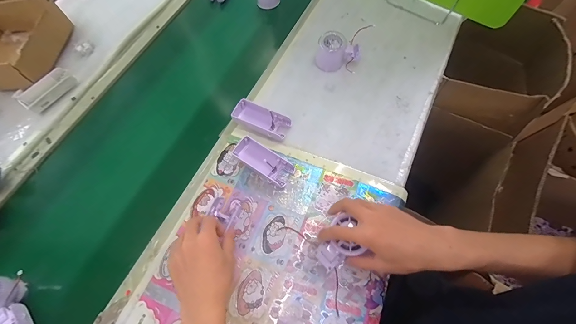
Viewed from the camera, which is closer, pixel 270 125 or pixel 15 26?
pixel 270 125

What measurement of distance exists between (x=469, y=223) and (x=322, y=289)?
2.181 ft

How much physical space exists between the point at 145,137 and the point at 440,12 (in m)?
0.766

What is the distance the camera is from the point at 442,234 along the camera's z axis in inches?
12.59

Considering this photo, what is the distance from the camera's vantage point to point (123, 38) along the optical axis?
63.3 centimetres

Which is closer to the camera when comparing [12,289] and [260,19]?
[12,289]

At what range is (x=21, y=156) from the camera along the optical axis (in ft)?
1.672

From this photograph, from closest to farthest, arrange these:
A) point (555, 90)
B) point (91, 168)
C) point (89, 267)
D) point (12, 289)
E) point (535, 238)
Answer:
point (535, 238), point (12, 289), point (89, 267), point (91, 168), point (555, 90)

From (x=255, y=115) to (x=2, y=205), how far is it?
0.498 metres

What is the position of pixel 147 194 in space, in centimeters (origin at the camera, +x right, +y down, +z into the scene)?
(-32.6, 7.6, 60.1)

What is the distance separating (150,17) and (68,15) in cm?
20.2

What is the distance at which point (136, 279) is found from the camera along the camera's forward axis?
40.5 centimetres

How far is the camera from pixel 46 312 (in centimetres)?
41.3

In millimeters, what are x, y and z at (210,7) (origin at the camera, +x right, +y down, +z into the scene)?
(-205, -407, 683)

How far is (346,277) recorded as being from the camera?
1.291 feet

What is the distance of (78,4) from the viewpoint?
0.677 meters

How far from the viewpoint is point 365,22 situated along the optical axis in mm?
597

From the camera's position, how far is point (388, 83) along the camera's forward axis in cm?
52.8

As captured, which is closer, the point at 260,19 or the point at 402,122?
the point at 402,122

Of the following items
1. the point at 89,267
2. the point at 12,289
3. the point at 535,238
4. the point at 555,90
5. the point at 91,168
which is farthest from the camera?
the point at 555,90

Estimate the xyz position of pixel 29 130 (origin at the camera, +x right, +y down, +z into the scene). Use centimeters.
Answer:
(-52.9, -6.4, 53.1)

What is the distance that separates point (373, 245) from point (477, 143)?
0.598 m
